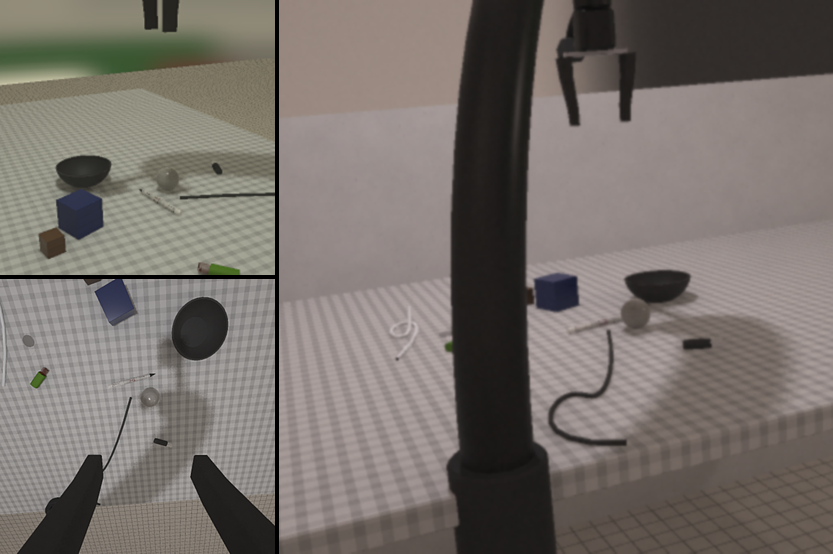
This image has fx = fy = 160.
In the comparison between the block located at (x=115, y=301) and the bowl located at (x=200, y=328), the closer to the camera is the block.
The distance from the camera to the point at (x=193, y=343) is 13.6 inches.
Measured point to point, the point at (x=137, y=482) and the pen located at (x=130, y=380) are 12.2 inches apart.
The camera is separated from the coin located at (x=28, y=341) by 13.4 inches.
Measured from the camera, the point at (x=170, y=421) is 16.4 inches away.
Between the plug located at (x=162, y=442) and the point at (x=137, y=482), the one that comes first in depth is the plug located at (x=162, y=442).
